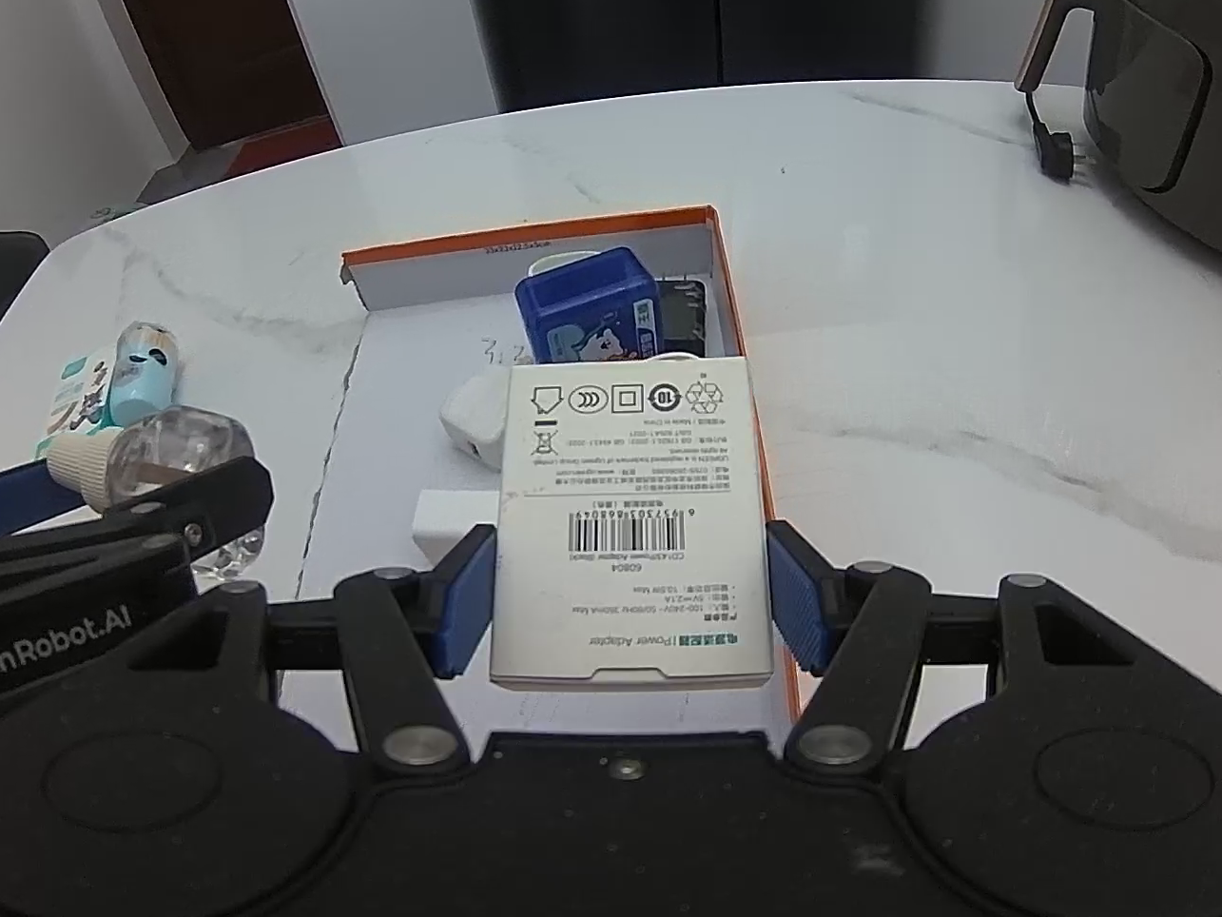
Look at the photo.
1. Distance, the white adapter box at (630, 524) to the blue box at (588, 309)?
about 17.1 cm
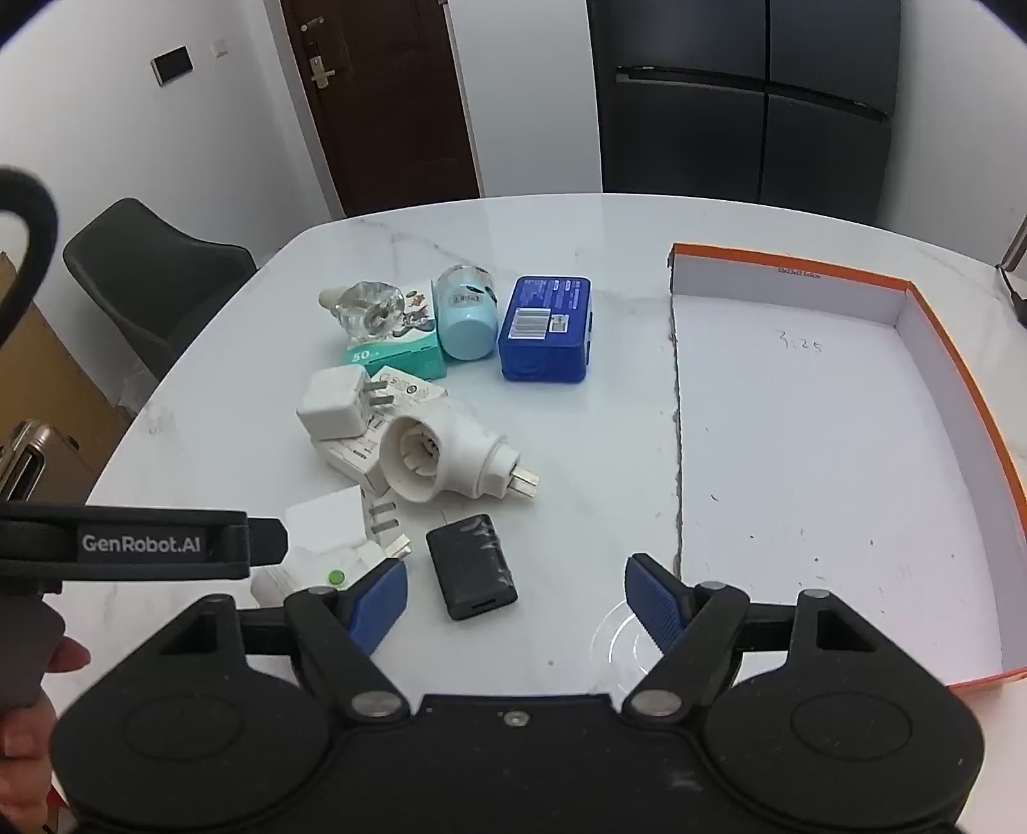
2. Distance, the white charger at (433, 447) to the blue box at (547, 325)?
about 12.1 cm
